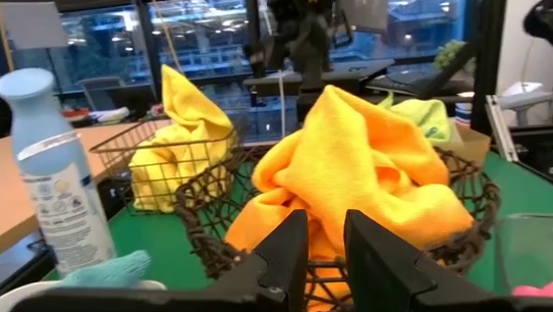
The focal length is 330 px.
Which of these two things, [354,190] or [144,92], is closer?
[354,190]

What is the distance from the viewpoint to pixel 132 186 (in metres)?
0.57

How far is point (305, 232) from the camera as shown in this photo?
0.09 m

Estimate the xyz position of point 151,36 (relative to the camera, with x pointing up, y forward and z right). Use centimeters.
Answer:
(123.7, 348.1, -129.5)

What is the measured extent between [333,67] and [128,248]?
1035 mm

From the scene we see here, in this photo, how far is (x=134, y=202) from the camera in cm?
60.6

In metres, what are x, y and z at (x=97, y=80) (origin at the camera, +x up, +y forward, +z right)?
(0.685, 3.036, -1.620)

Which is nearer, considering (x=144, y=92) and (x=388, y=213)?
(x=388, y=213)

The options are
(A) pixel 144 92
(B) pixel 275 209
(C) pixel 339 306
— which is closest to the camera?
(C) pixel 339 306

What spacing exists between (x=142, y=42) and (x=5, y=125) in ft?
6.00

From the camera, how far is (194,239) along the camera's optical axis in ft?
0.85

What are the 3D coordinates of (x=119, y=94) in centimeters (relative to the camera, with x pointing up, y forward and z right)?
(45.4, 247.7, -115.8)

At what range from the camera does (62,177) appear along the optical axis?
0.33 m

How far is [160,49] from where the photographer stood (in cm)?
352.8

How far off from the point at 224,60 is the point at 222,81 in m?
0.23

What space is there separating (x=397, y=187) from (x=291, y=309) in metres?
0.29

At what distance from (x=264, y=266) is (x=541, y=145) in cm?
87.0

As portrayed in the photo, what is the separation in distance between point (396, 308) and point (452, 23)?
4.29 meters

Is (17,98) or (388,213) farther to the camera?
(17,98)

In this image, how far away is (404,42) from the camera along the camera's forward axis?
3.67m

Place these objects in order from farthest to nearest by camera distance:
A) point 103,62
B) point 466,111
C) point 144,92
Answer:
point 103,62, point 144,92, point 466,111

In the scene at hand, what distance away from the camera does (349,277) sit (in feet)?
0.30

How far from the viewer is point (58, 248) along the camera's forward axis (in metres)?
0.35
